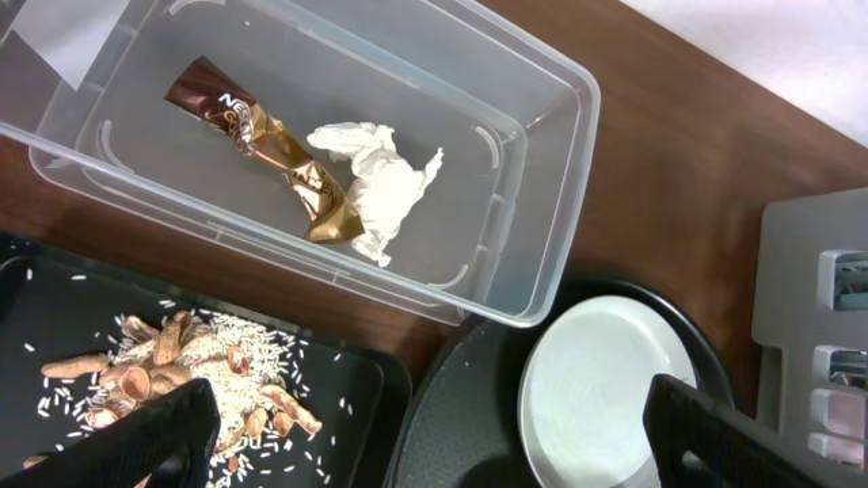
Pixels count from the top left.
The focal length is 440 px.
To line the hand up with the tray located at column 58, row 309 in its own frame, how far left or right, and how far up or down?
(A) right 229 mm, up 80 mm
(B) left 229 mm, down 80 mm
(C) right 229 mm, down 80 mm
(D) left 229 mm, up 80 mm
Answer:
B
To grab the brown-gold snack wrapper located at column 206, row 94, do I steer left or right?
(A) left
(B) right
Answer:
A
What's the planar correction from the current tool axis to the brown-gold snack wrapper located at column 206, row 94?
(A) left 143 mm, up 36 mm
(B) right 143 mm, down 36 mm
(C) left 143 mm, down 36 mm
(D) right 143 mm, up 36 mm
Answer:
A
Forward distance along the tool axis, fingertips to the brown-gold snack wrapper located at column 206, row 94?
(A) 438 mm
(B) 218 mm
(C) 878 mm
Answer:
B
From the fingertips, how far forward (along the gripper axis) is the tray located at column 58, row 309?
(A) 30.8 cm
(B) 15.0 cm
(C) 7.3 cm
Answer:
B
